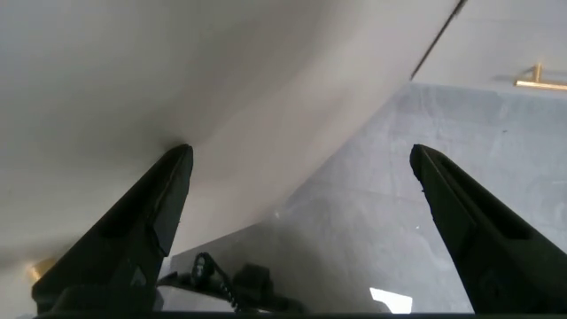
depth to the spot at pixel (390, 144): 26.1 in
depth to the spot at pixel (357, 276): 25.1 in
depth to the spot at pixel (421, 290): 23.9 in
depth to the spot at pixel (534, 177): 23.7 in
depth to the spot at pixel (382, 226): 25.3 in
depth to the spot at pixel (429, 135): 25.5 in
